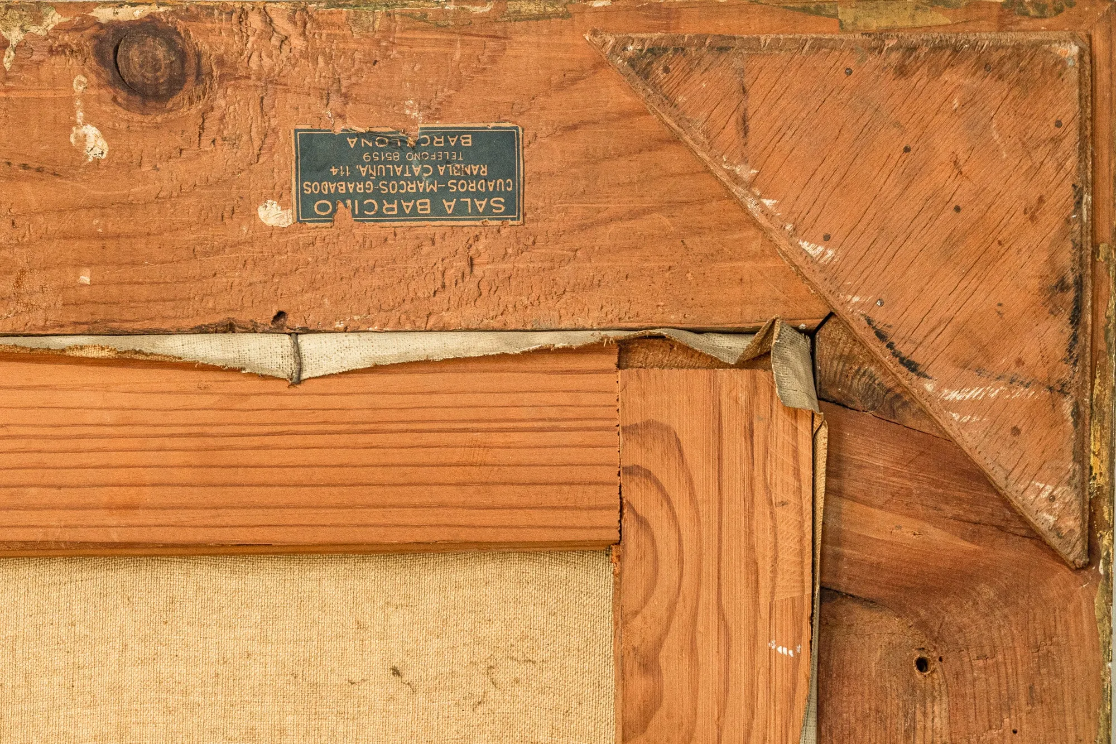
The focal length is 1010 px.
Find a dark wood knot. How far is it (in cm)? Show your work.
Pixel: (152, 62)
Edge pixels: (135, 29), (171, 97)
Size in the image = sqrt((171 - 135)**2 + (97 - 29)**2) = 77 px
Physical size ~ 1.4 cm
Distance = focal length * physical size / size in the image = 1010 * 1.4 / 77 = 18.4 cm
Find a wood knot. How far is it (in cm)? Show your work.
Pixel: (150, 66)
Edge pixels: (102, 35), (198, 96)
Size in the image = sqrt((198 - 102)**2 + (96 - 35)**2) = 114 px
Physical size ~ 2.1 cm
Distance = focal length * physical size / size in the image = 1010 * 2.1 / 114 = 18.6 cm
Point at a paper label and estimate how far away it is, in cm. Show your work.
Pixel: (410, 176)
Edge pixels: (294, 176), (522, 173)
Size in the image = sqrt((522 - 294)**2 + (176 - 173)**2) = 228 px
Physical size ~ 4.3 cm
Distance = focal length * physical size / size in the image = 1010 * 4.3 / 228 = 19.0 cm
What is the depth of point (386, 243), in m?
0.19
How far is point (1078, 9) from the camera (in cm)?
18.7
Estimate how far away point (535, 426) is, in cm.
19.1
